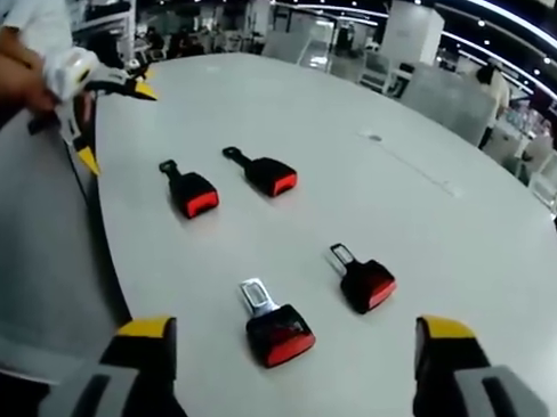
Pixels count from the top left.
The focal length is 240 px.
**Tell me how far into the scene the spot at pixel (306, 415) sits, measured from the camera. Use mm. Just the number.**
145

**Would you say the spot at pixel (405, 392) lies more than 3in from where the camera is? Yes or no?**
yes

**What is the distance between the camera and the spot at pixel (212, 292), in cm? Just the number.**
22.7

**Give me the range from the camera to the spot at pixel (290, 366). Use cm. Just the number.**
18.0

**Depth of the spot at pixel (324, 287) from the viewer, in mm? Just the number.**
246

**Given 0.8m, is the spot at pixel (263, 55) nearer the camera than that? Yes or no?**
no

